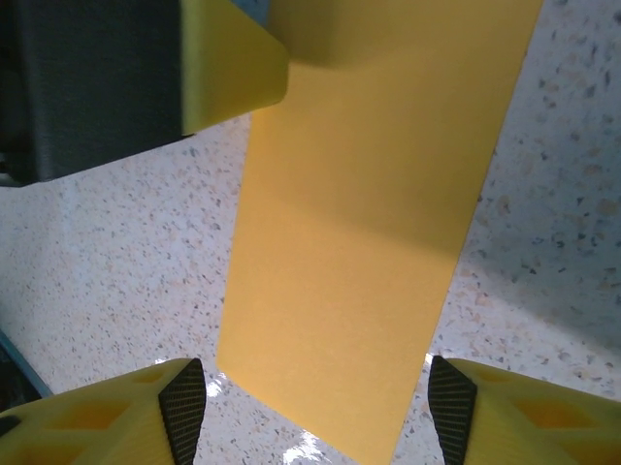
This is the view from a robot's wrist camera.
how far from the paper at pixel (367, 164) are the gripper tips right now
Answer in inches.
3

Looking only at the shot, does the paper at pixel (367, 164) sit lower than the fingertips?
no

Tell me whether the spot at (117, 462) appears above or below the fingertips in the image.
below

